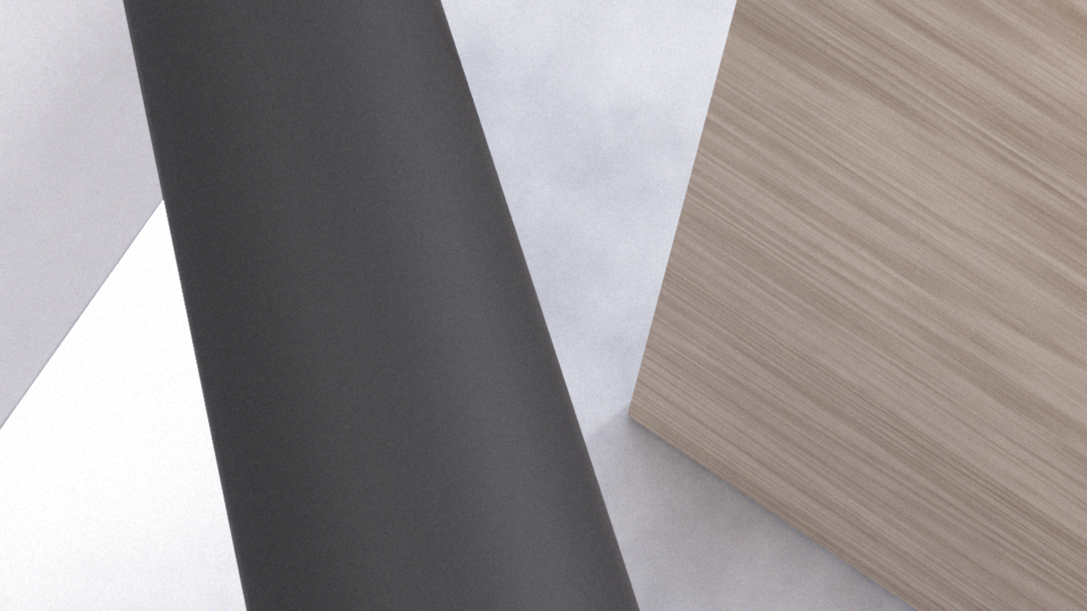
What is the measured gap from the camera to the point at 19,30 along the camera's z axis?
1738mm

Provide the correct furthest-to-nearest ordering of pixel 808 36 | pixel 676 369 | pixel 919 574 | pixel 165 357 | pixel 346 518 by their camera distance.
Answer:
1. pixel 165 357
2. pixel 919 574
3. pixel 676 369
4. pixel 808 36
5. pixel 346 518

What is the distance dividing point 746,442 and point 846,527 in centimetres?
6.7

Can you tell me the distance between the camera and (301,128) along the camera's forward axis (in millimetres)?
306

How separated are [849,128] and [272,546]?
0.758ft

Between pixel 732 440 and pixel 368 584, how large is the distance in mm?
607

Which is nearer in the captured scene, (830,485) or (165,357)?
(830,485)

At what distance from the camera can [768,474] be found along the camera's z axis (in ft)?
2.886

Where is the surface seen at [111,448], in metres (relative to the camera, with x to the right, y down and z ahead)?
(-0.208, 0.069, 0.962)

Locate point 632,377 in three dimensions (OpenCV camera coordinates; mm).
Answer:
(43, 35, 971)

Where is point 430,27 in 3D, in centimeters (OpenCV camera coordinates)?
(-1.9, -4.6, 33.2)

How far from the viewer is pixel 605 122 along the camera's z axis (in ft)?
3.282

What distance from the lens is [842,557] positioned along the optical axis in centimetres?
94.3

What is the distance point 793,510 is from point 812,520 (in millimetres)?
11

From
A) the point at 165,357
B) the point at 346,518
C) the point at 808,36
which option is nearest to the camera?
the point at 346,518

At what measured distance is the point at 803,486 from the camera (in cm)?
85.5

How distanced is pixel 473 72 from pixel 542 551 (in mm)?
754

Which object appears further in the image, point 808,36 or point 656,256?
point 656,256

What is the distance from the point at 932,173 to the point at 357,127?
193 mm

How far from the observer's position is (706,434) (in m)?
0.887

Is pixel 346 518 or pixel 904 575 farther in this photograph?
pixel 904 575

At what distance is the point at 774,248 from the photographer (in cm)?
58.4

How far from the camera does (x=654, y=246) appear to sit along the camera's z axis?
98.6 centimetres
